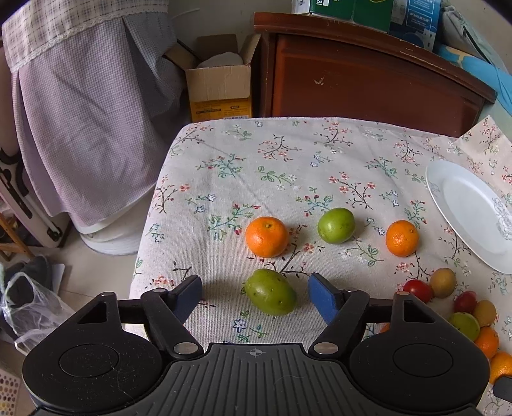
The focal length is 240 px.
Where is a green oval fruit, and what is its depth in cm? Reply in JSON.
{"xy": [270, 295], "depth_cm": 14.2}
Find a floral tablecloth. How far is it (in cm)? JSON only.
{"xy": [223, 153], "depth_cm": 27.7}
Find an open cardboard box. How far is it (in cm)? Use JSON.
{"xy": [217, 86], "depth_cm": 40.1}
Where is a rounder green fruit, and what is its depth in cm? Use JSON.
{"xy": [336, 224], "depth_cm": 18.2}
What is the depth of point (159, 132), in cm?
43.0
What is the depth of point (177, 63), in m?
0.377
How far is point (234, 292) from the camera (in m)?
0.165
